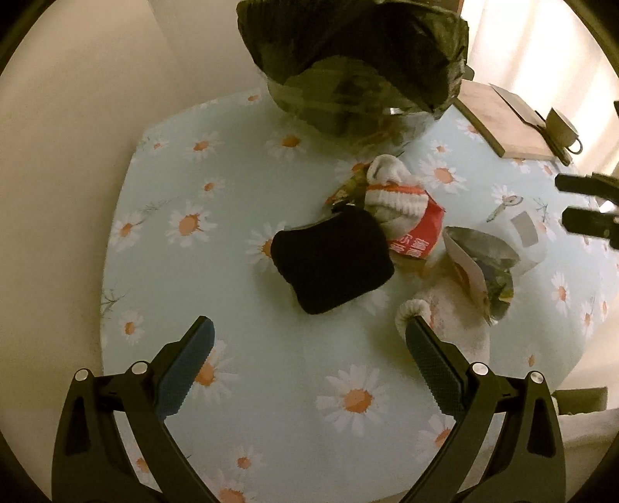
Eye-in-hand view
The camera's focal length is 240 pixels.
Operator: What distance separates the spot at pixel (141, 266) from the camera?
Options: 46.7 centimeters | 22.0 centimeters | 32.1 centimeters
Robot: 22.0 centimeters
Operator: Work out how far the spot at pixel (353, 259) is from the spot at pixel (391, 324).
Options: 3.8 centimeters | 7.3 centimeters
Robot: 7.3 centimeters
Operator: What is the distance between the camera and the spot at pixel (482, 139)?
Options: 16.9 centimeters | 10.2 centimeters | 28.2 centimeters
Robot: 28.2 centimeters
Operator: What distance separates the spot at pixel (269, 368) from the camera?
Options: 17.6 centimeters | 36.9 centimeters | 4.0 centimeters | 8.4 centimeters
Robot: 17.6 centimeters
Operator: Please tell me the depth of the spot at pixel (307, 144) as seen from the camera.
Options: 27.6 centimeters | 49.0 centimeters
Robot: 27.6 centimeters
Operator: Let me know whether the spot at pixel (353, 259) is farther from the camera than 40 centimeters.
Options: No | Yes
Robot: No
